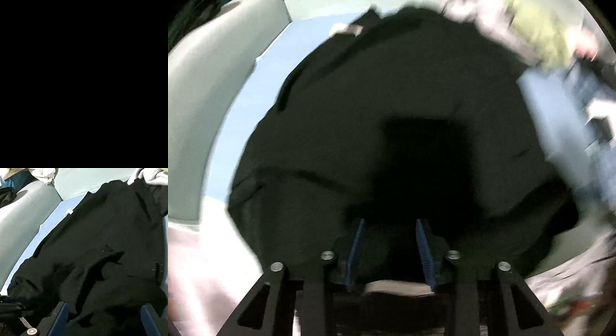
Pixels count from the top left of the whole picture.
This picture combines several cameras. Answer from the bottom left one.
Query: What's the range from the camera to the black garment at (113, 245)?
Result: About 26.5 cm.
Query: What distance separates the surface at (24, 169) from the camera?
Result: About 62.3 cm.
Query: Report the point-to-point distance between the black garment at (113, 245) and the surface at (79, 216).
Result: About 17.4 cm.
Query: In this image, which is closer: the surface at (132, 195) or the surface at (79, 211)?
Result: The surface at (132, 195).
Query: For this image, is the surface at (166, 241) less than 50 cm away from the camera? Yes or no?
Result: Yes.
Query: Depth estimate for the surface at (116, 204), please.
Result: About 34.3 cm.
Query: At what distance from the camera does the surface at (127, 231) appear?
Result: About 26.6 cm.
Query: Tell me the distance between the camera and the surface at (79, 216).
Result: About 39.5 cm.
